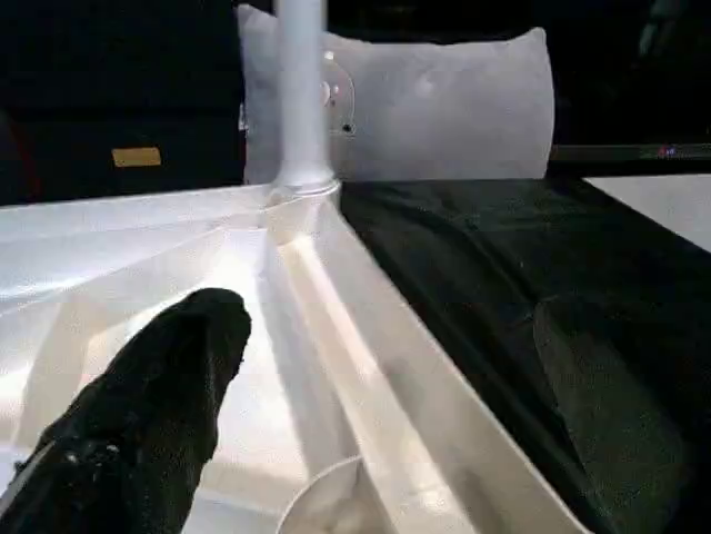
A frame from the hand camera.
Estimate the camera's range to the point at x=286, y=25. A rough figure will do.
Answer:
12 in
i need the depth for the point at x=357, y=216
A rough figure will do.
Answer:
17 in
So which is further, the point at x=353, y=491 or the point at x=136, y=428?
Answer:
the point at x=353, y=491
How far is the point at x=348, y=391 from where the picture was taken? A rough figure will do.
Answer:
9 in
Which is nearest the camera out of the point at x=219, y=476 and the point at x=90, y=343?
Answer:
the point at x=219, y=476
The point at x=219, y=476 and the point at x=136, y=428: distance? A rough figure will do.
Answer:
6 in
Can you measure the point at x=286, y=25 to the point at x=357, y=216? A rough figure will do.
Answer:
7 in
